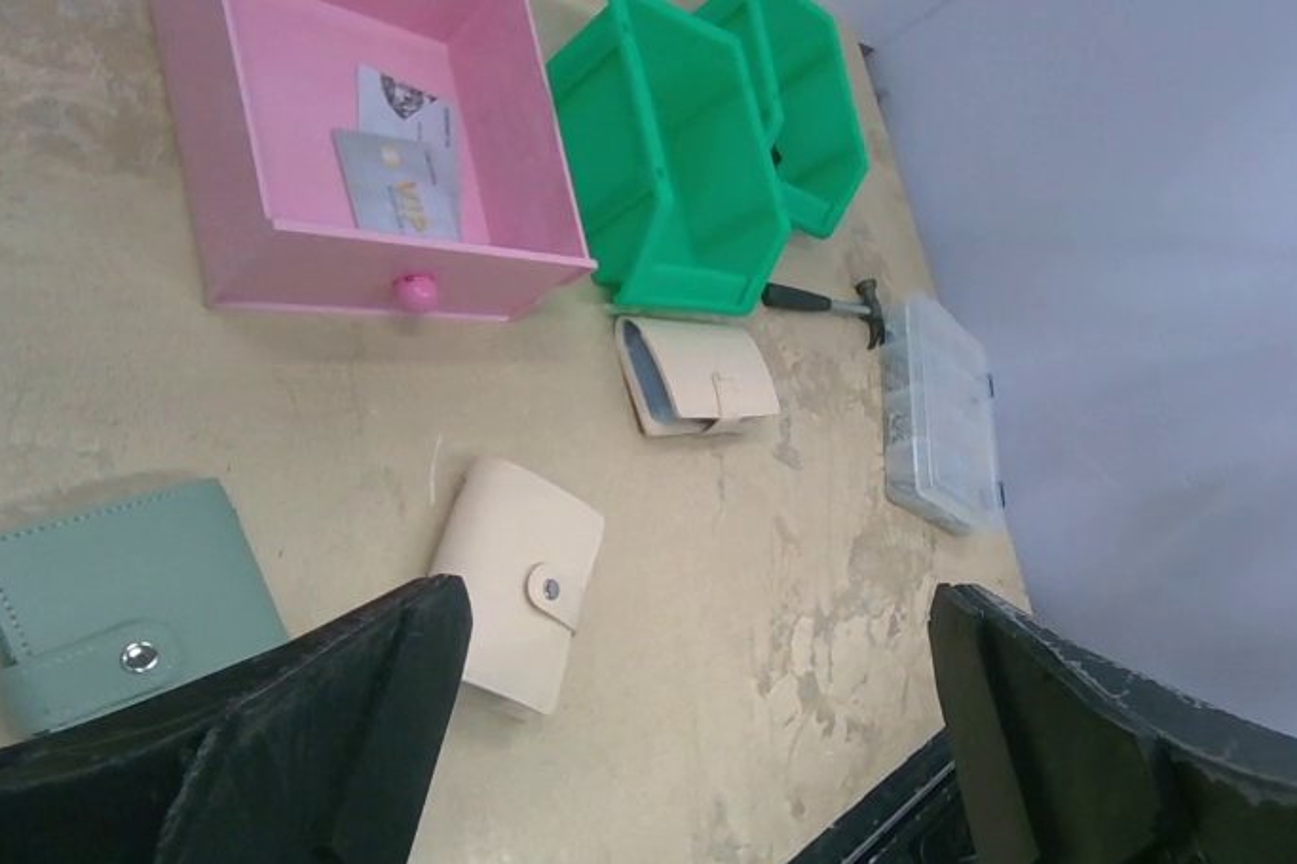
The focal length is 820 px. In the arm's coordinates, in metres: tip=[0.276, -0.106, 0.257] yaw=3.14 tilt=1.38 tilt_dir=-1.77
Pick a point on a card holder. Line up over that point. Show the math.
Card holder: at (120, 593)
Spot straight below the gripper: (239, 725)
Error right in the picture: about -0.053 m
Error up in the picture: about 0.035 m
Picture right, in the arm's axes = (cos(yaw), sin(yaw)) = (cos(3.14), sin(3.14)) = (-1.000, 0.002)
Picture up, in the arm's axes = (-sin(yaw), cos(yaw)) = (-0.002, -1.000)
Move = error right * picture right + error up * picture up = -0.053 * (-1.000, 0.002) + 0.035 * (-0.002, -1.000) = (0.053, -0.035) m
New position = tip + move = (0.276, -0.106) + (0.053, -0.035) = (0.329, -0.141) m
Length of the move = sqrt(0.053^2 + (-0.035)^2) = 0.064 m
Lined up already (within 0.02 m)? 0.064 >= 0.02, so no
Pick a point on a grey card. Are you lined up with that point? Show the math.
Grey card: at (399, 198)
Spot straight below the gripper: (239, 725)
Error right in the picture: about 0.006 m
Error up in the picture: about 0.252 m
Picture right, in the arm's axes = (cos(yaw), sin(yaw)) = (cos(3.14), sin(3.14)) = (-1.000, 0.002)
Picture up, in the arm's axes = (-sin(yaw), cos(yaw)) = (-0.002, -1.000)
Move = error right * picture right + error up * picture up = 0.006 * (-1.000, 0.002) + 0.252 * (-0.002, -1.000) = (-0.007, -0.252) m
New position = tip + move = (0.276, -0.106) + (-0.007, -0.252) = (0.269, -0.358) m
Length of the move = sqrt((-0.007)^2 + (-0.252)^2) = 0.252 m
Lined up (within 0.02 m)? 0.252 >= 0.02, so no
